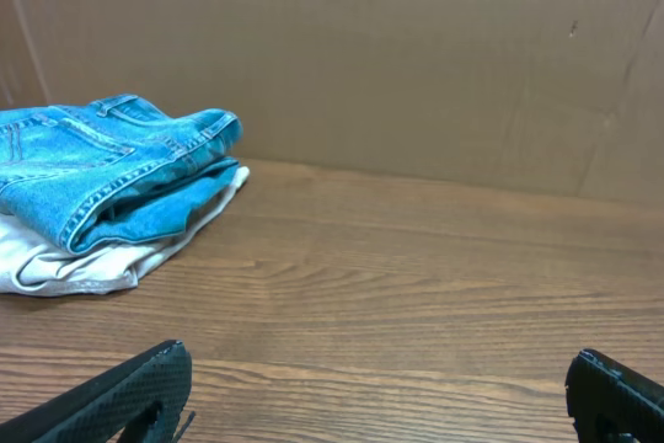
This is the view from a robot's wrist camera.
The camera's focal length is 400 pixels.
Measure the sideways offset of the jeans at 106,170 from the jaws. Answer in cm.
Answer:
The left/right displacement of the jeans at 106,170 relative to the tool tip is 24.5 cm to the left.
Forward gap along the gripper's axis between gripper tips and the jeans at 106,170? Answer in cm.
Answer:
The forward offset of the jeans at 106,170 from the gripper's fingertips along the tool axis is 26.4 cm.
